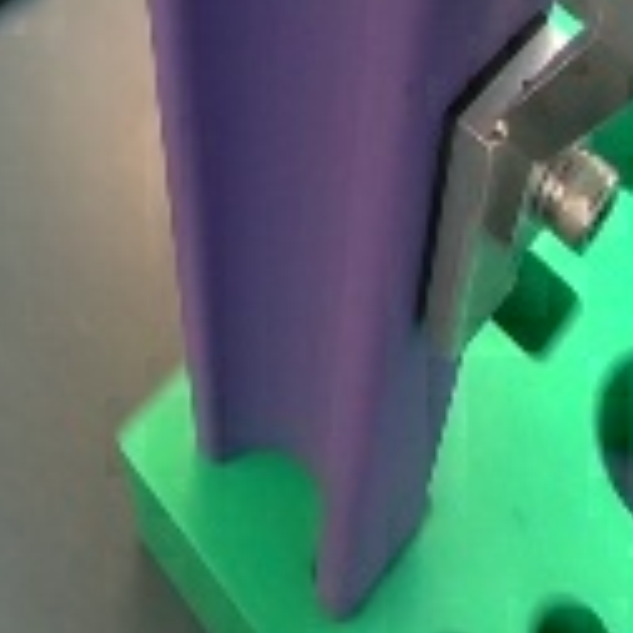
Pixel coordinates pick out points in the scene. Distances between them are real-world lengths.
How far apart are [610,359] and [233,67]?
15.7 cm

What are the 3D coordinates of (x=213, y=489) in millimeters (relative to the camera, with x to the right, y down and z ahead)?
(-29, 36, 219)

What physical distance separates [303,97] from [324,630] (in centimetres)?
11.3

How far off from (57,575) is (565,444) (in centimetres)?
16.4

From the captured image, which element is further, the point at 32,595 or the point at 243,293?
the point at 32,595

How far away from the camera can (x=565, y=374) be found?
24.3cm

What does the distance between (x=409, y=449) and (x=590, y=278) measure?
0.113 m

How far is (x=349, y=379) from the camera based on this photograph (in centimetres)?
14.6

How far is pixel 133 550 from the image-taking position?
0.261 meters

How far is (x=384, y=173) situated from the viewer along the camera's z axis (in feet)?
0.376

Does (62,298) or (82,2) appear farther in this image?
(82,2)

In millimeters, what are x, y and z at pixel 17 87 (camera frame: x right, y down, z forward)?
(-136, -78, 351)

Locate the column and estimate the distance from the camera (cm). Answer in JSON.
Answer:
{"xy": [268, 128], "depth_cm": 14.3}

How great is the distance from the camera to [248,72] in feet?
0.455

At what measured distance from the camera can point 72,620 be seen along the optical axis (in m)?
0.250

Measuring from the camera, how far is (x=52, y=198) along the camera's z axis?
0.325 meters

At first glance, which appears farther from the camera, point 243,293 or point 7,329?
point 7,329

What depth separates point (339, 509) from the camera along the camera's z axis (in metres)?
0.173
